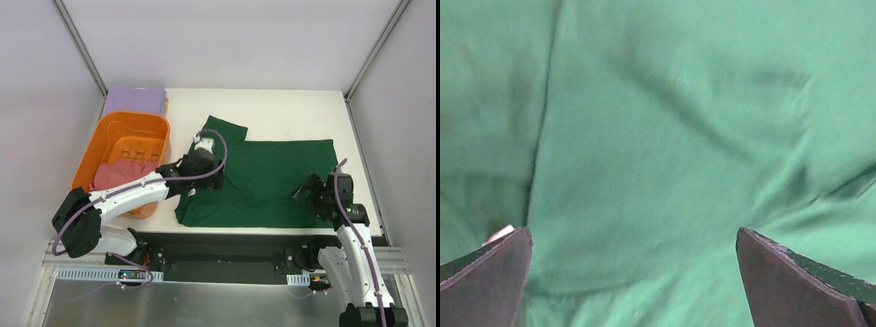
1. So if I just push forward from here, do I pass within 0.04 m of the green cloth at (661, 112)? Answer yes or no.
yes
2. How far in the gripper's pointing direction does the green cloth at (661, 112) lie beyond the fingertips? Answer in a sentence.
For the fingertips to be even with the green cloth at (661, 112), the arm must advance 0.105 m.
